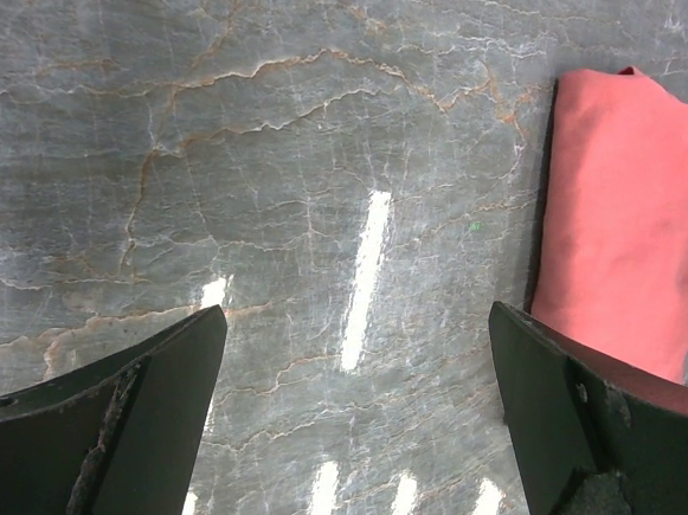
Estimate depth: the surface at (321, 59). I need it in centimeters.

Approximately 19.1 centimeters.

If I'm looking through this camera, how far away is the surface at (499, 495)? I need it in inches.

Somewhere near 13.4 inches.

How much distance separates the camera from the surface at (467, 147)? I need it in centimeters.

That's 24.4 centimeters.

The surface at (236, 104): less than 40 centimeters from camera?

Yes.

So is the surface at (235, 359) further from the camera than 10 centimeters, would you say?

Yes.

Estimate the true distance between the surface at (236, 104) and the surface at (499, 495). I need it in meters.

Close to 0.327 meters.

